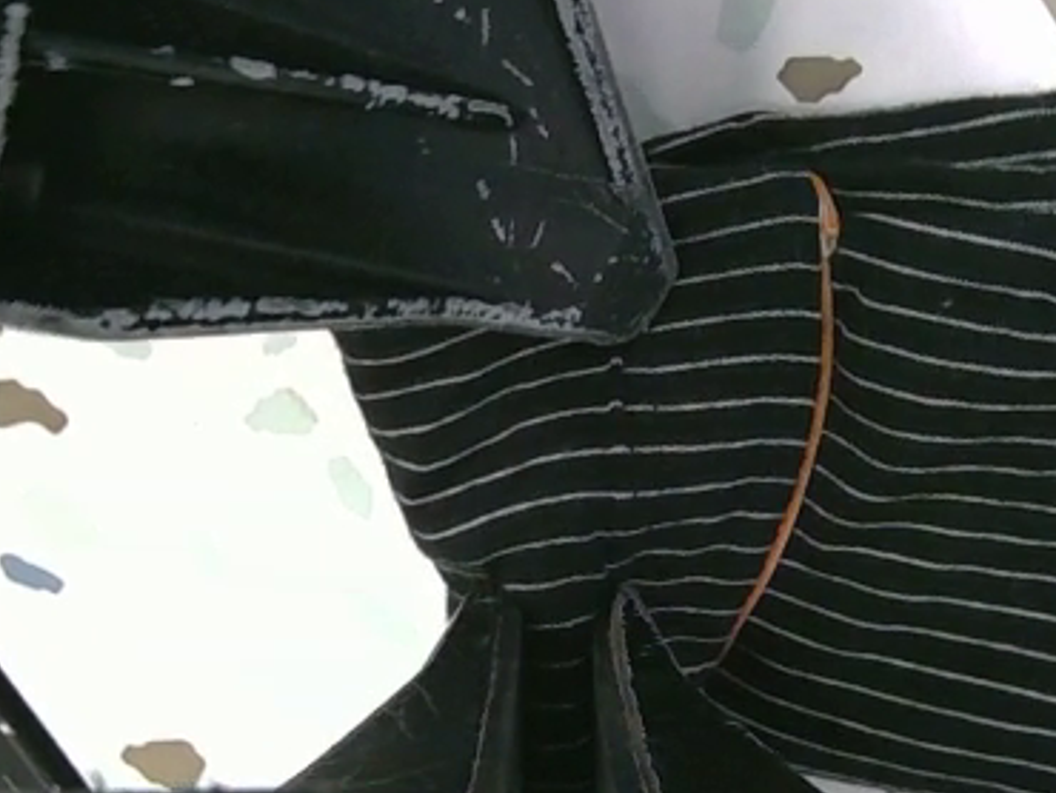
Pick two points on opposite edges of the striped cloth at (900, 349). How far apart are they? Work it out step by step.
Real size ≈ 8.9 cm
Opposite edges: (900, 112), (900, 785)
Apparent size = 785 − 112 = 673 px
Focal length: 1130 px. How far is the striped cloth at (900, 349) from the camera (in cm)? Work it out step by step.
Depth = focal length × real size ÷ apparent size = 1130 × 8.9 ÷ 673 = 14.9 cm
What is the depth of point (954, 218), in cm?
13.8
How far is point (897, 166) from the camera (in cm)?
14.1
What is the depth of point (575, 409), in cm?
13.9
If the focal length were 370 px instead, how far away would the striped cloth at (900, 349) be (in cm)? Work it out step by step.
Depth = focal length × real size ÷ apparent size = 370 × 8.9 ÷ 673 = 4.9 cm
